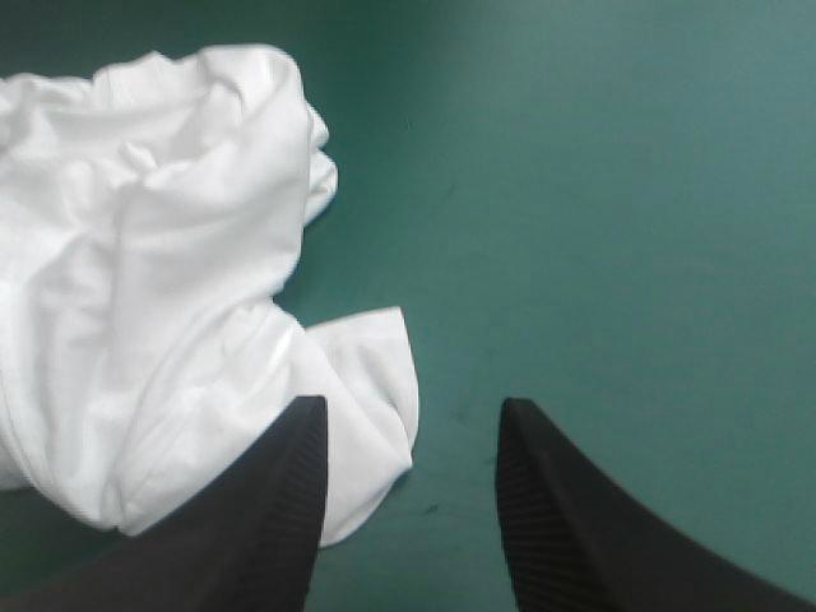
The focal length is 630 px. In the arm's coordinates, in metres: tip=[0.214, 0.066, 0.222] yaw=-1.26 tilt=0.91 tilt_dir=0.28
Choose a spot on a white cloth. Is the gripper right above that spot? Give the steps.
White cloth: at (151, 362)
Where the gripper would land: (393, 551)
Gap right in the picture ≈ -0.101 m
Gap up in the picture ≈ 0.066 m
Picture right, in the arm's axes = (cos(yaw), sin(yaw)) = (cos(-1.26), sin(-1.26)) = (0.306, -0.952)
Picture up, in the arm's axes = (-sin(yaw), cos(yaw)) = (0.952, 0.306)
Move = gap right × picture right + gap up × picture up = -0.101 × (0.306, -0.952) + 0.066 × (0.952, 0.306) = (0.032, 0.116) m
Goal = tip + move = (0.214, 0.066) + (0.032, 0.116) = (0.246, 0.182) m
Distance to move = √(0.032² + 0.116²) = 0.120 m
Lined up (within 0.02 m)? 0.120 ≥ 0.02, so no
